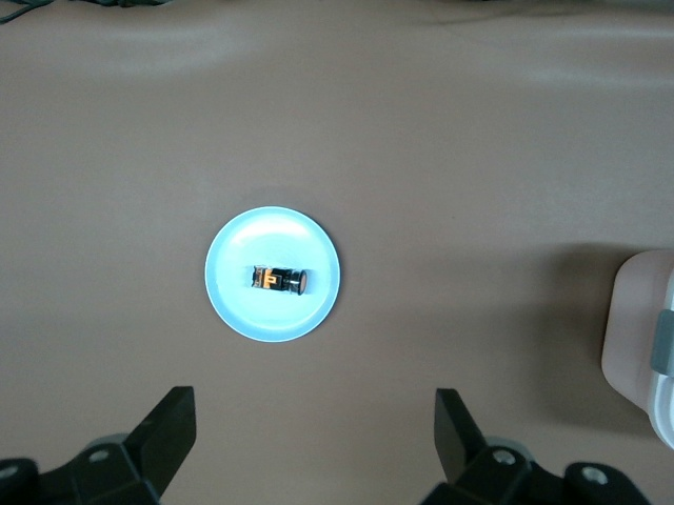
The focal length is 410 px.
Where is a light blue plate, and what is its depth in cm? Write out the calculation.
Position in the image: (237, 305)
Opposite edges: (204, 274), (340, 274)
Span in the image = 340 − 204 = 136 px
Actual span ≈ 18.9 cm
Distance from the camera = focal length × actual span / span in the image = 410 × 18.9 / 136 = 57.0 cm
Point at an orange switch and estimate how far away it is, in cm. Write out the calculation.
Position in the image: (279, 281)
Opposite edges: (253, 275), (305, 283)
Span in the image = √((305 − 253)² + (283 − 275)²) = 53 px
Actual span ≈ 7.1 cm
Distance from the camera = focal length × actual span / span in the image = 410 × 7.1 / 53 = 54.9 cm
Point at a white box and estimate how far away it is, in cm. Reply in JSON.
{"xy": [636, 337], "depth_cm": 47.2}
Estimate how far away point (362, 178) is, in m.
0.563
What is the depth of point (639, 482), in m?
0.565
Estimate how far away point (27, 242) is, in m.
0.591
